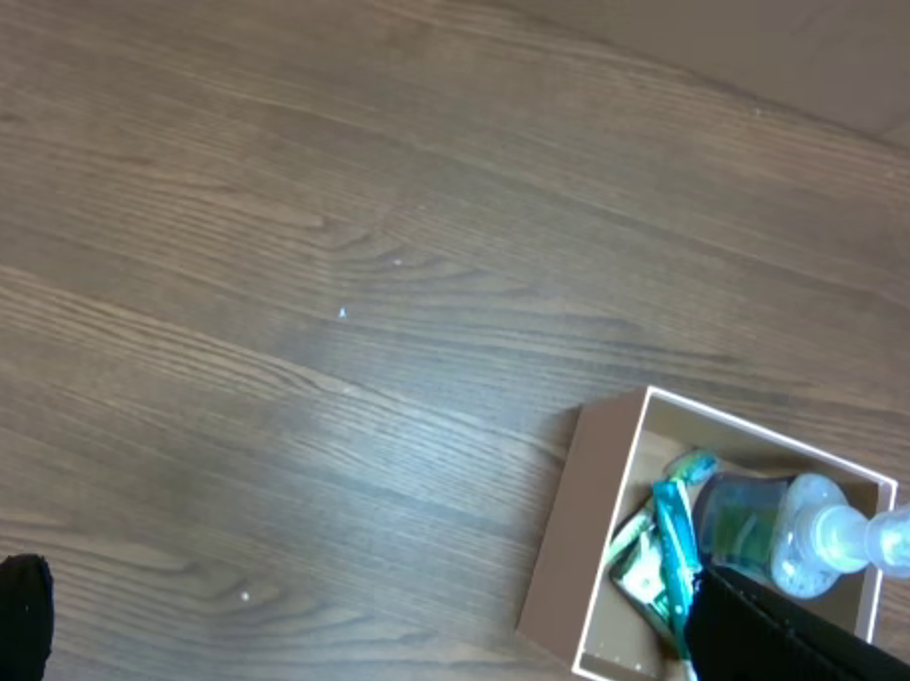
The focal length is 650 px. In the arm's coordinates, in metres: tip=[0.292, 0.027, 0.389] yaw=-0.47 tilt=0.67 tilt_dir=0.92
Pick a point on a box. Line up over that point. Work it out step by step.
Box: pixel (616, 429)
Spot straight below the gripper: (298, 511)
Offset right in the image ≈ 0.214 m
Offset up in the image ≈ 0.057 m
Image right, in the arm's axes = (cos(yaw), sin(yaw)) = (cos(-0.47), sin(-0.47)) = (0.892, -0.453)
Image up, in the arm's axes = (-sin(yaw), cos(yaw)) = (0.453, 0.892)
Move = offset right * image right + offset up * image up = 0.214 * (0.892, -0.453) + 0.057 * (0.453, 0.892) = (0.217, -0.046) m
Target = tip + move = (0.292, 0.027) + (0.217, -0.046) = (0.509, -0.019) m
Distance to move = sqrt(0.217^2 + (-0.046)^2) = 0.222 m
Lined up to begin with (within 0.02 m)? 0.222 >= 0.02, so no
